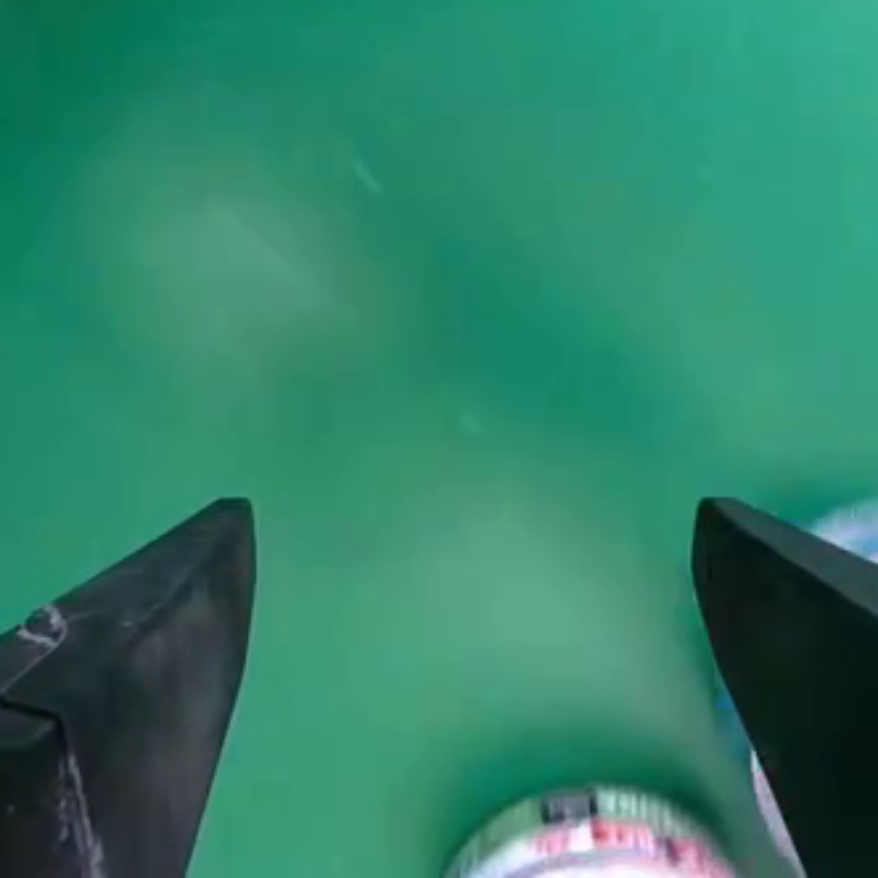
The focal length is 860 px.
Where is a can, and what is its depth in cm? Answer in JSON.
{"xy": [591, 829], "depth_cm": 20.7}
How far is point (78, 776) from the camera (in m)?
0.060
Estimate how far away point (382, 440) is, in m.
0.212
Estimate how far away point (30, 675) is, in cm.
6.3
